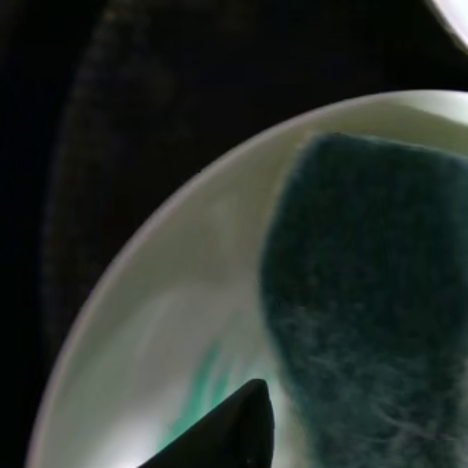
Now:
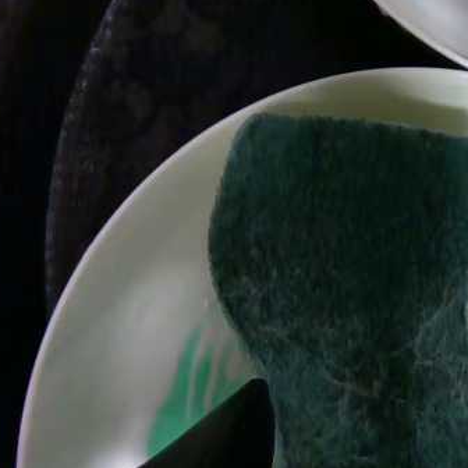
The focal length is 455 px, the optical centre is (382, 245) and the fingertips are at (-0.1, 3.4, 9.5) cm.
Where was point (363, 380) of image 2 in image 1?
[419, 419]
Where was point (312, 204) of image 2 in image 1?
[384, 237]
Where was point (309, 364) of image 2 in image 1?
[361, 399]
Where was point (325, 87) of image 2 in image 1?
[386, 103]
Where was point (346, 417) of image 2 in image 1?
[398, 455]
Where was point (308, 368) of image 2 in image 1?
[359, 403]
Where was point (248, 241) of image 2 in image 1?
[307, 269]
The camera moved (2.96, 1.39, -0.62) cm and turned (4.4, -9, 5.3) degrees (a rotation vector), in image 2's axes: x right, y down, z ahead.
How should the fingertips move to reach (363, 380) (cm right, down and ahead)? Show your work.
Match in image 1: (419, 419)
Lens distortion: small
Corrected for the turn = (419, 419) rotated by (-4.4, 9, -5.3) degrees = (514, 458)
Parallax in x = 514 - 363 = 151 px
Pixels from centre = 514 - 382 = 132 px
Depth = (focal length * move right - pixels from centre * move ahead) / parallax = (455 * 2.96 - 132 * (-0.62)) / 151 = (1346.8 - (-81.84)) / 151 = 1428.64 / 151 = 9.5 cm
Right of the camera = (x - centre x) * depth / focal length = (363 - 382) * 9.5 / 455 = -0.4 cm
Down from the camera = (y - centre y) * depth / focal length = (380 - 245) * 9.5 / 455 = 2.8 cm
From the fingertips = (right, down, depth) - fingertips = (-0.4, 2.8, 9.5) - (-0.1, 3.4, 9.5) = (-0.3, -0.6, 0.0) cm
Is that point where the fingertips would close? yes
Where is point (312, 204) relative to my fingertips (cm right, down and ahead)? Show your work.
Match in image 1: (384, 237)
Lens distortion: small
Corrected for the turn = (384, 237) rotated by (-4.4, 9, -5.3) degrees = (457, 269)
Parallax in x = 457 - 312 = 145 px
Pixels from centre = 457 - 382 = 75 px
Depth = (focal length * move right - pixels from centre * move ahead) / parallax = (455 * 2.96 - 75 * (-0.62)) / 145 = (1346.8 - (-46.5)) / 145 = 1393.3 / 145 = 9.6 cm
Right of the camera = (x - centre x) * depth / focal length = (312 - 382) * 9.6 / 455 = -1.5 cm
Down from the camera = (y - centre y) * depth / focal length = (204 - 245) * 9.6 / 455 = -0.9 cm
From the fingertips = (right, down, depth) - fingertips = (-1.5, -0.9, 9.6) - (-0.1, 3.4, 9.5) = (-1.4, -4.3, 0.1) cm
Is that point where the fingertips would close? no
